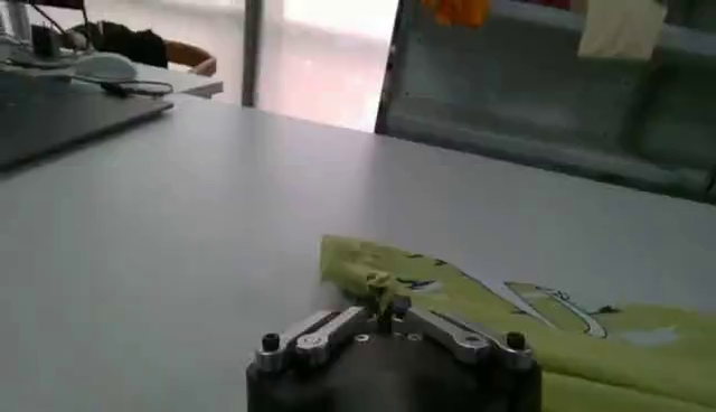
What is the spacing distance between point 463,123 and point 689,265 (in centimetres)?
88.0

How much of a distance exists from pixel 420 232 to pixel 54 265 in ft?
0.90

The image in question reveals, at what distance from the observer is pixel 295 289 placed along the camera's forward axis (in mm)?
243

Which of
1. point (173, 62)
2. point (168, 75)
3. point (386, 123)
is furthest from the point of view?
point (173, 62)

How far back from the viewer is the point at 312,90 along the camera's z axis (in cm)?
172.6

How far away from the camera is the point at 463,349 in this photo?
0.14 meters

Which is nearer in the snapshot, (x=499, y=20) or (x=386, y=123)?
(x=386, y=123)

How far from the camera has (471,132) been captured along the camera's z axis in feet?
3.71

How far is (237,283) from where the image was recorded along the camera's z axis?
9.42 inches

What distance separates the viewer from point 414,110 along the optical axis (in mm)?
1244

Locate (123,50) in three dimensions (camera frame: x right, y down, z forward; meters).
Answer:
(-0.959, -0.649, 1.489)

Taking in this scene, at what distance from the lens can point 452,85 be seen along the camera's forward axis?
56.30 inches

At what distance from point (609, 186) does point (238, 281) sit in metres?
0.62

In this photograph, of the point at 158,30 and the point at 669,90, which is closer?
the point at 669,90

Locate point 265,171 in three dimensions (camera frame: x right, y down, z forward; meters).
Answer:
(-0.105, -0.043, 0.415)

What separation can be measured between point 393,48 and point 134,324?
945mm

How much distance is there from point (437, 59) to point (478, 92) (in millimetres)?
200

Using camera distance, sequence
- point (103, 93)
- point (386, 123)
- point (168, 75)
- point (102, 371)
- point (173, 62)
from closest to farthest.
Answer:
point (102, 371), point (103, 93), point (168, 75), point (386, 123), point (173, 62)

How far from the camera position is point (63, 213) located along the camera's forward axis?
0.27 m

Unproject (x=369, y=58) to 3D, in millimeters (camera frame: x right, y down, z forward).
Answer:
(46, -664, 1614)

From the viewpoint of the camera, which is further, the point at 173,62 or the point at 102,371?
the point at 173,62

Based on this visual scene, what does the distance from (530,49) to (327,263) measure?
1414mm

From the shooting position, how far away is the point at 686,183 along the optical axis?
1.09m
